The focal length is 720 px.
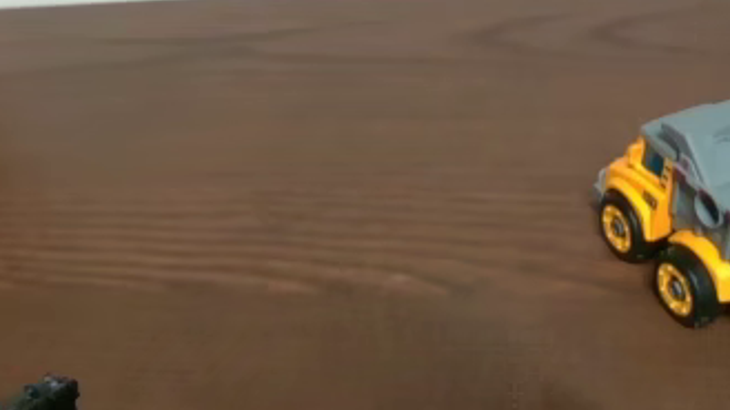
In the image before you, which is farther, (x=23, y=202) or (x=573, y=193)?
(x=23, y=202)

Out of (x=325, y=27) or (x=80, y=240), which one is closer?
(x=80, y=240)

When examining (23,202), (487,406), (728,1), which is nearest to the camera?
(487,406)

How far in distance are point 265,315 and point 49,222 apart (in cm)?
15.7

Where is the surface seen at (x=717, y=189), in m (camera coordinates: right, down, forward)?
(0.133, -0.006, 0.263)

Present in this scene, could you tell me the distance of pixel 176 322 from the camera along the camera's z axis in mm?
340

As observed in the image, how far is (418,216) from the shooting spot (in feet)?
1.223

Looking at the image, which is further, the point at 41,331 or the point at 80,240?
the point at 80,240

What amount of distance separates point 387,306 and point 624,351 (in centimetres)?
10.4

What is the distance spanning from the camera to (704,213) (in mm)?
271

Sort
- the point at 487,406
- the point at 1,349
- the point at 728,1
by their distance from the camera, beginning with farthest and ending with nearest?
the point at 728,1 → the point at 1,349 → the point at 487,406

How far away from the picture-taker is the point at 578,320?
30.5 cm

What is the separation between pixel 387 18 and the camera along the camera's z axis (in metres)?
0.562

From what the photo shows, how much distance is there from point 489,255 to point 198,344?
13.8 centimetres

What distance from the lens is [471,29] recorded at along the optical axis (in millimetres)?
526

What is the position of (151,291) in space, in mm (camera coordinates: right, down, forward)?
(-102, 41, 358)

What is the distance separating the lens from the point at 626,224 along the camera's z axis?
1.028ft

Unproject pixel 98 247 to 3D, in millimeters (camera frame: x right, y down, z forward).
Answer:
(-139, 22, 392)

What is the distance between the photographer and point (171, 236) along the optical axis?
1.277 ft

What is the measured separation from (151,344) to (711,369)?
0.776ft

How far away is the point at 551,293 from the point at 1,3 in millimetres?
606

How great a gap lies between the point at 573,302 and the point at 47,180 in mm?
319

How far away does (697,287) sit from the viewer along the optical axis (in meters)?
0.273
